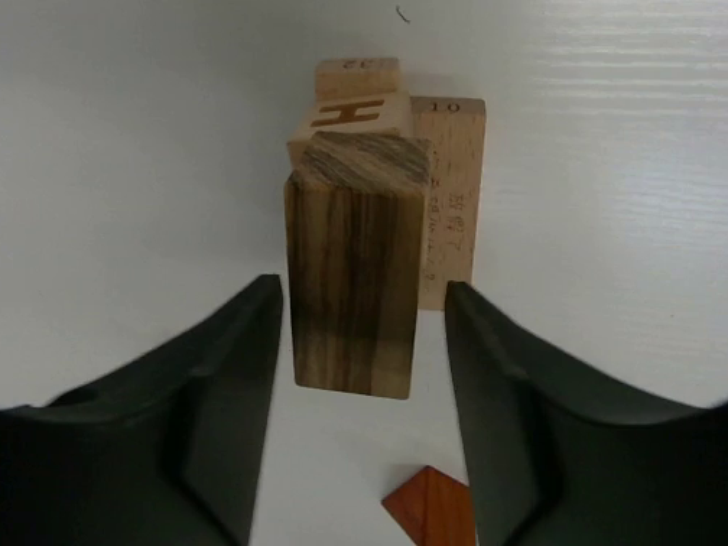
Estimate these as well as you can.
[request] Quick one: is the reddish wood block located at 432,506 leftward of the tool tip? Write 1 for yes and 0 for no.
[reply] 0
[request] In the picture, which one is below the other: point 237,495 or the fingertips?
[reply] Point 237,495 appears below the fingertips in the picture.
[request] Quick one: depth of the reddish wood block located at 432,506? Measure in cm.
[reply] Close to 25.2 centimetres.
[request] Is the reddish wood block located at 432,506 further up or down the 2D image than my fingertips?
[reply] In the 2D image, the reddish wood block located at 432,506 appears further down.
